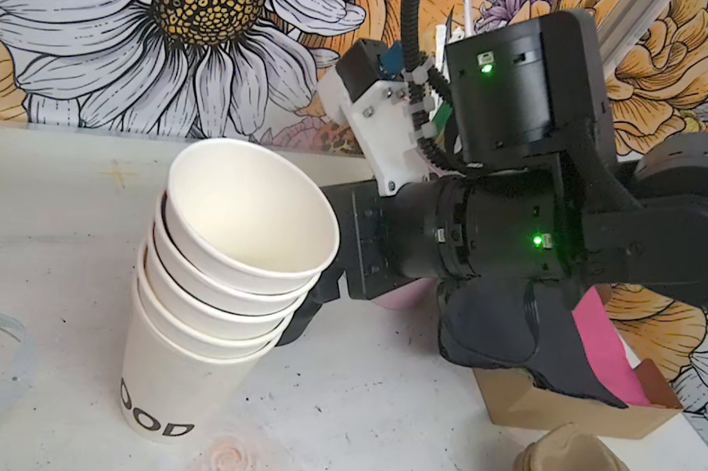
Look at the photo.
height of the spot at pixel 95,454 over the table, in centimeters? Approx. 0.0 cm
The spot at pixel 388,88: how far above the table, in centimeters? Approx. 21.8 cm
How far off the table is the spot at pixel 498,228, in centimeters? Approx. 21.1 cm
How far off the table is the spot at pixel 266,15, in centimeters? Approx. 13.7 cm
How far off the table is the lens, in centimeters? Approx. 33.6 cm
